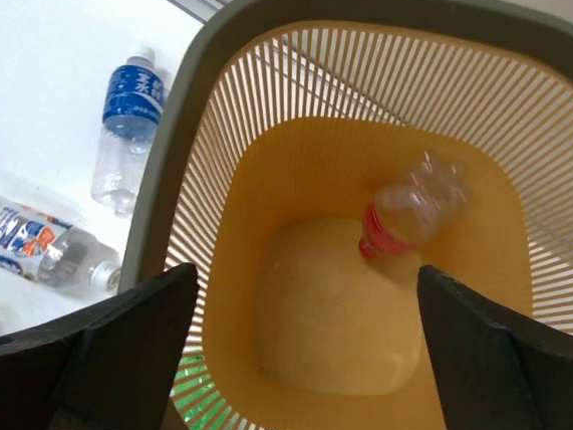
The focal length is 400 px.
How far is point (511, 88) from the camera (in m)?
0.239
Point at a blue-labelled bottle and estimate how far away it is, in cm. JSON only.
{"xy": [134, 100], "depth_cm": 44.7}
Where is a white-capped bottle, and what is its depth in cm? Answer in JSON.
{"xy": [38, 246], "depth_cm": 38.2}
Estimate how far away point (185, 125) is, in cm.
18.1
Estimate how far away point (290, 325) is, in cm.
44.1
